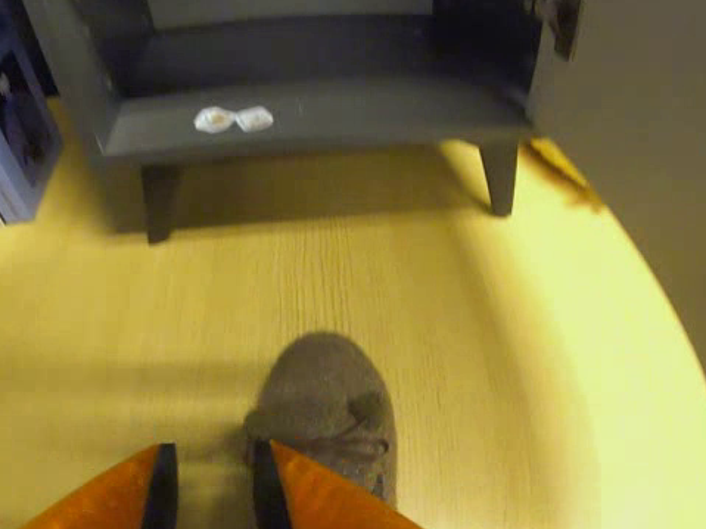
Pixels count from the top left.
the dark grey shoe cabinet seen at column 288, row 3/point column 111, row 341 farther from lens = the dark grey shoe cabinet seen at column 288, row 3
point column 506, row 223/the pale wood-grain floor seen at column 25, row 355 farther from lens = point column 506, row 223
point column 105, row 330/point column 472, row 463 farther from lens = point column 105, row 330
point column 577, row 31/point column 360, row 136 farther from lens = point column 360, row 136
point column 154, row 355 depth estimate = 30.8 centimeters
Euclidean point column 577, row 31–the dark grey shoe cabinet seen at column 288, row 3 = 36.9 centimeters
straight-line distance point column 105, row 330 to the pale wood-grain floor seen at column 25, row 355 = 6.7 centimeters
